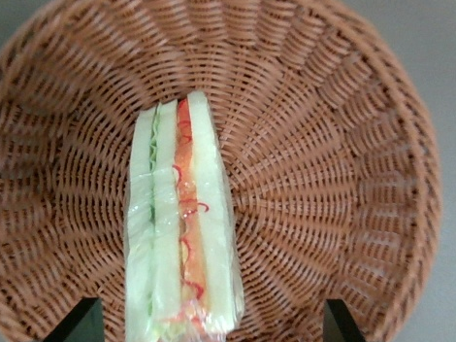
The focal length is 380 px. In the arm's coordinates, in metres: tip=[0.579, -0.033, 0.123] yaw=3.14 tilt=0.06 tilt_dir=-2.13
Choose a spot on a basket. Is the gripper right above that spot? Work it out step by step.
Basket: at (339, 140)
Going straight down, the gripper lands at: (216, 300)
Offset right in the picture ≈ 0.084 m
Offset up in the picture ≈ 0.070 m
Picture right, in the arm's axes = (cos(yaw), sin(yaw)) = (cos(3.14), sin(3.14)) = (-1.000, 0.002)
Picture up, in the arm's axes = (-sin(yaw), cos(yaw)) = (-0.002, -1.000)
Move = offset right × picture right + offset up × picture up = 0.084 × (-1.000, 0.002) + 0.070 × (-0.002, -1.000) = (-0.084, -0.070) m
Goal = tip + move = (0.579, -0.033) + (-0.084, -0.070) = (0.495, -0.103) m
Length of the move = √((-0.084)² + (-0.070)²) = 0.109 m
Lined up (within 0.02 m)? 0.109 ≥ 0.02, so no
